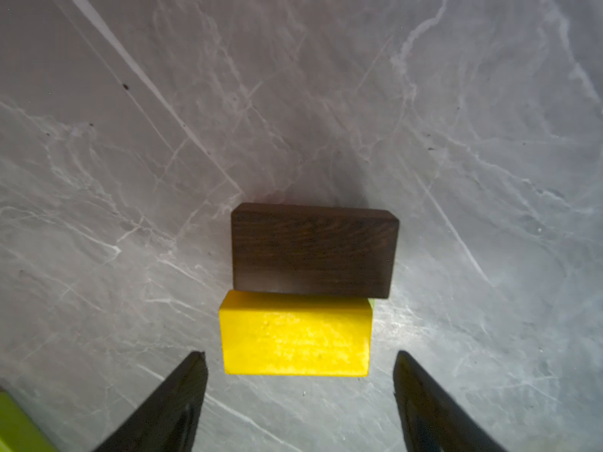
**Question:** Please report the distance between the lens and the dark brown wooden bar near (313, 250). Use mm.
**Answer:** Its depth is about 92 millimeters.

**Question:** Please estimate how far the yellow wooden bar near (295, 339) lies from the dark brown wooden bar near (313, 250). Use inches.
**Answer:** Roughly 1.4 inches.

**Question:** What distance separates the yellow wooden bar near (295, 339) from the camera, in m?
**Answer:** Roughly 0.102 meters from the viewpoint.

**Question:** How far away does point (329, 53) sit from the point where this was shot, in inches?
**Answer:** Its depth is about 4.0 inches.

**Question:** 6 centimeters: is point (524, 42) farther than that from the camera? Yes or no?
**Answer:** Yes.

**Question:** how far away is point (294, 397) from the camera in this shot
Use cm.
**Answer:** Close to 15.0 centimeters.

